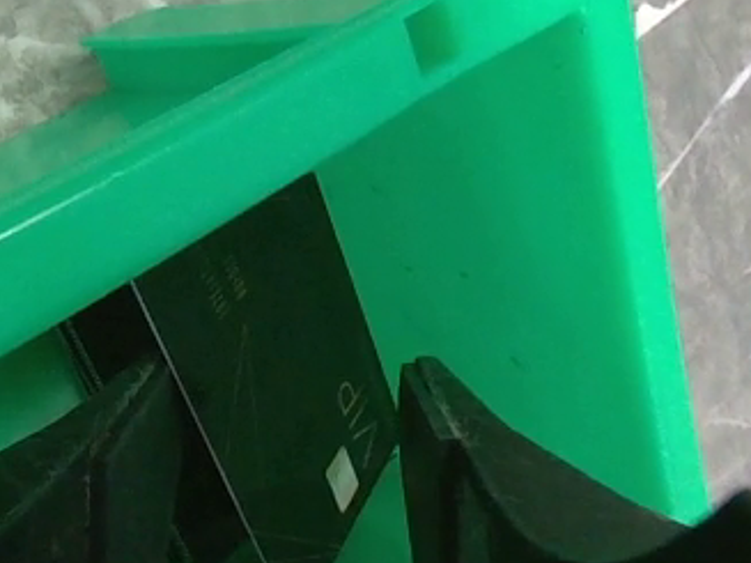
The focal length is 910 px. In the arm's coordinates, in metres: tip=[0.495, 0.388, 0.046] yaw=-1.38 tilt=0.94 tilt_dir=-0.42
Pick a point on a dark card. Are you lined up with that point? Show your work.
Dark card: pixel (274, 371)
Going straight down, the gripper lands at: (250, 342)
Error right in the image ≈ 0.006 m
Error up in the image ≈ -0.006 m
Image right, in the arm's axes = (cos(yaw), sin(yaw)) = (cos(-1.38), sin(-1.38)) = (0.190, -0.982)
Image up, in the arm's axes = (-sin(yaw), cos(yaw)) = (0.982, 0.190)
Move = error right * image right + error up * image up = 0.006 * (0.190, -0.982) + (-0.006) * (0.982, 0.190) = (-0.005, -0.007) m
New position = tip + move = (0.495, 0.388) + (-0.005, -0.007) = (0.490, 0.381) m
Distance to move = sqrt((-0.005)^2 + (-0.007)^2) = 0.009 m
Lined up (within 0.02 m)? 0.009 < 0.02, so yes
